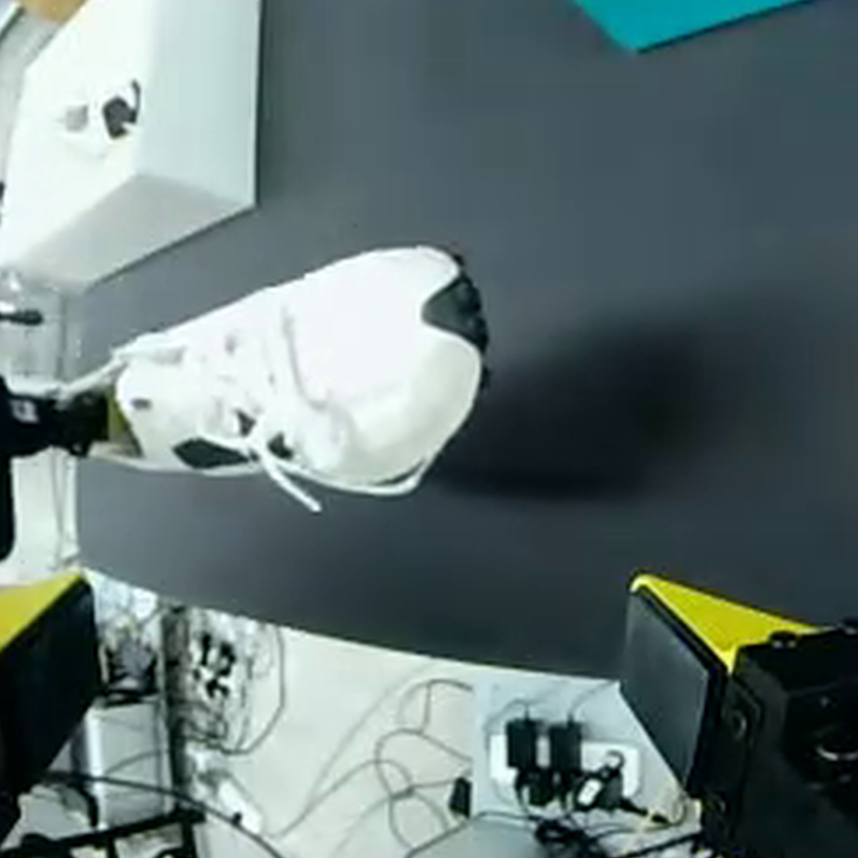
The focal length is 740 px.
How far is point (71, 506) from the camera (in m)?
2.700
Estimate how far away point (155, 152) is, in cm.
65.1
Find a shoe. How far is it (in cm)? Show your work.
Position in the image: (334, 379)
Endpoints: (256, 292), (330, 489)
Size in the image = √((330 - 256)² + (489 - 292)²) = 210 px
True size ≈ 10.0 cm
Distance from the camera = focal length · true size / size in the image = 740 · 10.0 / 210 = 35.2 cm
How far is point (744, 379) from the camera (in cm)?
39.0
